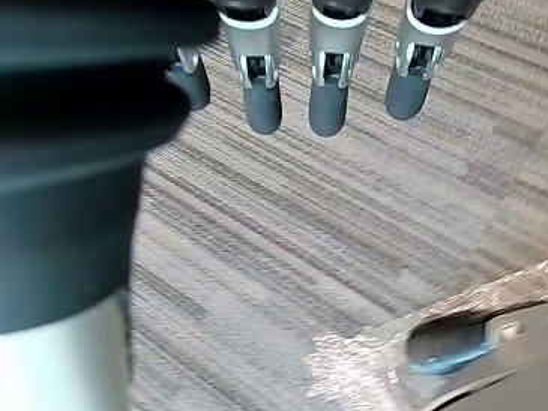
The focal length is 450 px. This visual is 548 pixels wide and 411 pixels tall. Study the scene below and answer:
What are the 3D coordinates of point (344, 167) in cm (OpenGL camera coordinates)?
(10.1, 5.3, -64.3)

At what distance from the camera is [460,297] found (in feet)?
1.799

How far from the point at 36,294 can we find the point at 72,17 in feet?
0.119

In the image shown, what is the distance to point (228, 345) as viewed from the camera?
65.0 centimetres

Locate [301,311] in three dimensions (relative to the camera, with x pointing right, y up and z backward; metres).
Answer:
(0.038, -0.149, -0.625)

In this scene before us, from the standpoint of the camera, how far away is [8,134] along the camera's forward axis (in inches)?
2.08

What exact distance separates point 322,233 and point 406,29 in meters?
0.517

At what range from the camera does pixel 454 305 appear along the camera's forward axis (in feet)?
1.803

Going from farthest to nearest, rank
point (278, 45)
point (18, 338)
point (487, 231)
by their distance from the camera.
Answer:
point (487, 231)
point (278, 45)
point (18, 338)

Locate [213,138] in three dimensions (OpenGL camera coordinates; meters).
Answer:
(-0.094, 0.105, -0.742)

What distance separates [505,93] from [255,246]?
1.292 ft

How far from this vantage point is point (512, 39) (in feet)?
1.934

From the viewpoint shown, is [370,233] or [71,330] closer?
[71,330]

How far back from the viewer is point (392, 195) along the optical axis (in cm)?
60.8

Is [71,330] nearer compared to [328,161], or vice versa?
[71,330]

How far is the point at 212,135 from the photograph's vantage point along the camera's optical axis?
0.743m

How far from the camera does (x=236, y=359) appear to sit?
25.24 inches

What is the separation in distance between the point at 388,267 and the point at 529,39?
13.54 inches

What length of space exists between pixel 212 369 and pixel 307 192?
0.956 feet

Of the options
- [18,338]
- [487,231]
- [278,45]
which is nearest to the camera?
[18,338]

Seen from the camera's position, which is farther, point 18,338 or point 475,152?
point 475,152

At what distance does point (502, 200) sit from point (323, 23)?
50.0 centimetres

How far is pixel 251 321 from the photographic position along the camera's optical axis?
25.50 inches
